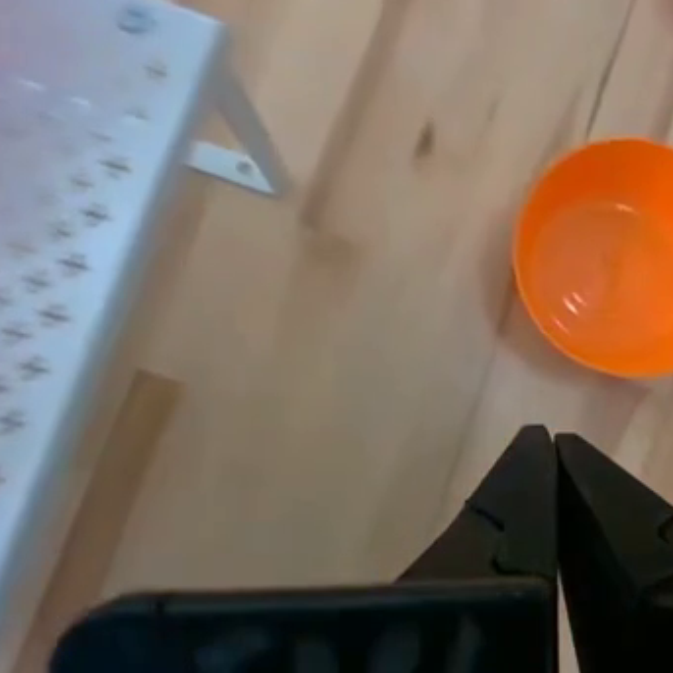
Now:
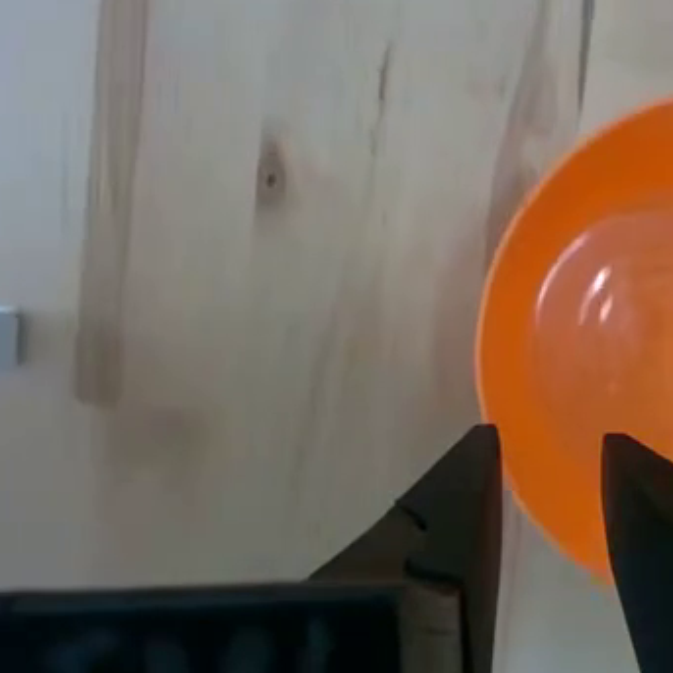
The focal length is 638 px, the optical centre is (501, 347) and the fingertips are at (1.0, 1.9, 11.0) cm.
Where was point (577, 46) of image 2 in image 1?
[592, 109]
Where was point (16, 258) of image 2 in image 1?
[290, 146]
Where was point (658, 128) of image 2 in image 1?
[612, 154]
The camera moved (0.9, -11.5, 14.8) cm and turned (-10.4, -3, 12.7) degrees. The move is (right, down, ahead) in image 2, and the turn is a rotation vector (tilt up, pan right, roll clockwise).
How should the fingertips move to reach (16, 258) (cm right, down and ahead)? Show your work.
Match in image 1: (290, 146)
Lens distortion: small
With the camera's turn undone = (290, 146) rotated by (10.4, 3, -12.7) degrees = (259, 68)
Disparity in x = 259 - 16 = 243 px
Pixels from centre = 259 - 501 = -242 px
Depth = (focal length * move right - pixels from centre * move ahead) / disparity = (638 * 0.9 - (-242) * 14.8) / 243 = (574.2 - (-3581.6)) / 243 = 4155.8 / 243 = 17.1 cm
Right of the camera ~ -13.2 cm
Down from the camera ~ -2.4 cm
Offset = (right, down, depth) - fingertips = (-13.2, -2.4, 17.1) - (1.0, 1.9, 11.0) = (-14.2, -4.3, 6.1) cm
Is that point where the fingertips would close? no
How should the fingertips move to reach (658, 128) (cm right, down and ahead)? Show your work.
Match in image 1: (612, 154)
Lens distortion: small
With the camera's turn undone = (612, 154) rotated by (10.4, 3, -12.7) degrees = (594, -9)
Disparity in y = -9 - 128 = -137 px
Pixels from centre = -9 - 347 = -356 px
Depth = (focal length * move down - pixels from centre * move ahead) / disparity = (638 * (-11.5) - (-356) * 14.8) / (-137) = (-7337 - (-5268.8)) / (-137) = -2068.2 / (-137) = 15.1 cm
Right of the camera = (x - centre x) * depth / focal length = (658 - 501) * 15.1 / 638 = 3.7 cm
Down from the camera = (y - centre y) * depth / focal length = (128 - 347) * 15.1 / 638 = -5.2 cm
Offset = (right, down, depth) - fingertips = (3.7, -5.2, 15.1) - (1.0, 1.9, 11.0) = (2.7, -7.1, 4.1) cm
Is that point where the fingertips would close? no
